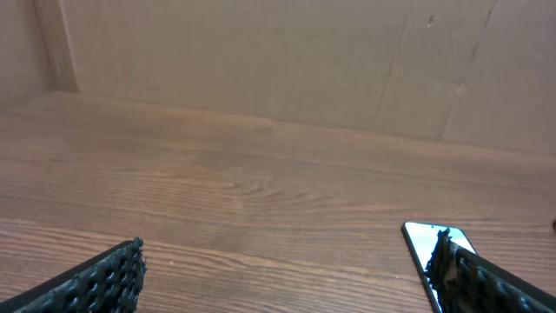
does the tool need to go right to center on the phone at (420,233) Yes.
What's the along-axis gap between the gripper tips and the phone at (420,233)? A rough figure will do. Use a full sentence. The phone at (420,233) lies ahead of the gripper tips, along the gripper axis, by 20cm.
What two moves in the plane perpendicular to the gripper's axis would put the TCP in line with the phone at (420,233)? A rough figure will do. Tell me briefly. The gripper should go 17cm right and 16cm down.
